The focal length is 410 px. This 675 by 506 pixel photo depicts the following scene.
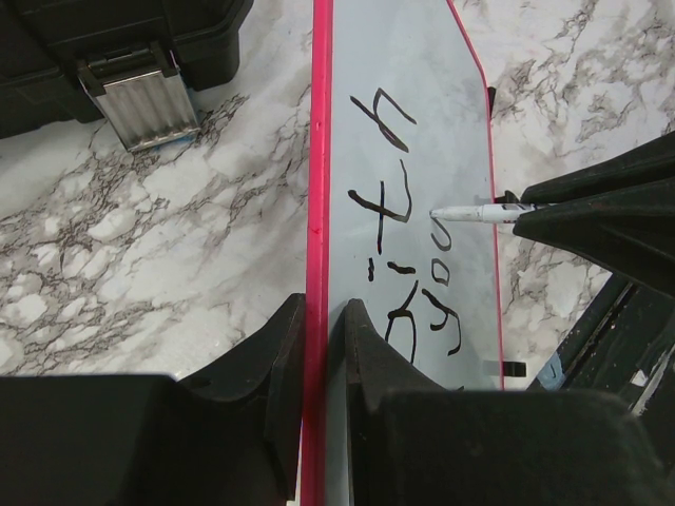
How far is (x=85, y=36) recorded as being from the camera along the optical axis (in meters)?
0.250

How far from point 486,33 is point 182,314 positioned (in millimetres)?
417

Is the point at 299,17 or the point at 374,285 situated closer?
the point at 374,285

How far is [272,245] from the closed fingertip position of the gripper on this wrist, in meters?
0.222

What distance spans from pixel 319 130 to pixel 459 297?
0.162 m

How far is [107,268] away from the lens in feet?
1.113

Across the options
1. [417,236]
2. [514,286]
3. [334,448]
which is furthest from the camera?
[514,286]

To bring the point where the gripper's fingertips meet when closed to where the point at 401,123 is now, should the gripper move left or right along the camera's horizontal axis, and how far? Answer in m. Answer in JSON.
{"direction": "right", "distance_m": 0.037}

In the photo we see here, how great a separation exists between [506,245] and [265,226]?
23.0cm

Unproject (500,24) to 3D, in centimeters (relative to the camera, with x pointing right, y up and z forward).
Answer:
(17.3, 25.2, 44.1)

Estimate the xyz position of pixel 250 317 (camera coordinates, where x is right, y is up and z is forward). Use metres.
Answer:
(-0.076, -0.050, 0.349)

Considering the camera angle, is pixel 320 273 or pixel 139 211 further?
pixel 139 211

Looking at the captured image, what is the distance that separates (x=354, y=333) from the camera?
0.348 ft

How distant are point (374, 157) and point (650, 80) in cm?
46.3

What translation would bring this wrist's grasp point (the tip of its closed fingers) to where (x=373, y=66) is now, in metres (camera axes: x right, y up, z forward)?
(0.021, 0.105, 0.035)

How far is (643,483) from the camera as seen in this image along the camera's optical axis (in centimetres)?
2.9

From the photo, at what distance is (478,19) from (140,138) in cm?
36.4

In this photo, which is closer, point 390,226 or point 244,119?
point 390,226

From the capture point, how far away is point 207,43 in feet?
0.936

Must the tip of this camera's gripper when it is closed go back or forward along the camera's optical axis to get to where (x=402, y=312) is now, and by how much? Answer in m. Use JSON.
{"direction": "forward", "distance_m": 0.039}

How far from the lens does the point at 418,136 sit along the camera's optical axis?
0.738ft

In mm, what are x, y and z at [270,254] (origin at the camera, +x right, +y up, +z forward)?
(-61, 3, 360)

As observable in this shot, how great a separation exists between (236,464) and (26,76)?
0.298 meters

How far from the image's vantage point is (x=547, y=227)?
0.189 meters

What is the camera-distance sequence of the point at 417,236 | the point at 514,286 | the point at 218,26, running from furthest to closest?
the point at 514,286
the point at 218,26
the point at 417,236

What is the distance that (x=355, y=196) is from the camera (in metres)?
0.160

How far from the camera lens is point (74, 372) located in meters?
0.324
